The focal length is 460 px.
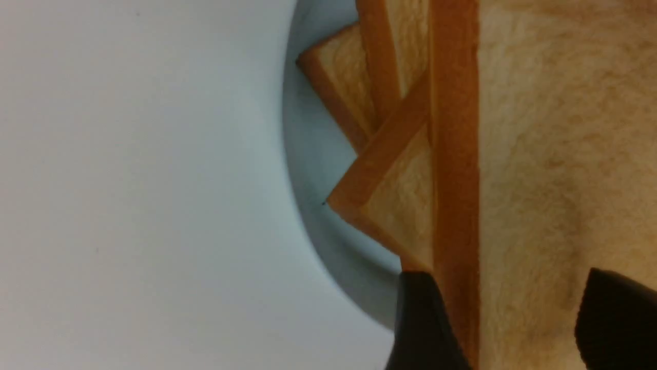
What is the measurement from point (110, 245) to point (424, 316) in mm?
97

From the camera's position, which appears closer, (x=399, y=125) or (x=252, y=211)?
(x=399, y=125)

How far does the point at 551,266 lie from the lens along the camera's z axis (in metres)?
0.125

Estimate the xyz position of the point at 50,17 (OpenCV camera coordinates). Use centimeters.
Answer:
(-7.4, -4.6, 12.3)

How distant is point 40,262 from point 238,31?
89mm

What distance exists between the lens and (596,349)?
11.3cm

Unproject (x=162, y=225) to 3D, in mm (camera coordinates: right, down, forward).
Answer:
(-52, 11, 145)

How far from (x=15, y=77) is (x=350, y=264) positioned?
0.120m

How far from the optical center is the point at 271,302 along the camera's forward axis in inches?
6.57

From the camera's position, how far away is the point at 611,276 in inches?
4.41

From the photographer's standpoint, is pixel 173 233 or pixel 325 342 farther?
pixel 325 342

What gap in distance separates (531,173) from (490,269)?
0.026 meters

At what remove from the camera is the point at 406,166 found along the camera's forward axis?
11.8 cm

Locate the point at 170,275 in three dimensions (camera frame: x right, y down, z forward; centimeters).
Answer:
(-5.1, 2.7, 14.9)

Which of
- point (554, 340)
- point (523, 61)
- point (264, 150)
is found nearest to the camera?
point (523, 61)

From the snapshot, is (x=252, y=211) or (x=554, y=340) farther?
(x=252, y=211)

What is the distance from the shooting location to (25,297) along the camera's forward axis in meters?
0.131

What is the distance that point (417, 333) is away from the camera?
0.089 meters

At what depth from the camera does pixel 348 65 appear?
0.141m

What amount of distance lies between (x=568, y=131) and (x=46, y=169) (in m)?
0.139

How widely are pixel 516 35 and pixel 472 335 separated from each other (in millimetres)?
74

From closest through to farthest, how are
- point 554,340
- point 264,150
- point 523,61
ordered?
point 523,61 < point 554,340 < point 264,150

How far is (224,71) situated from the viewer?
14.6 centimetres
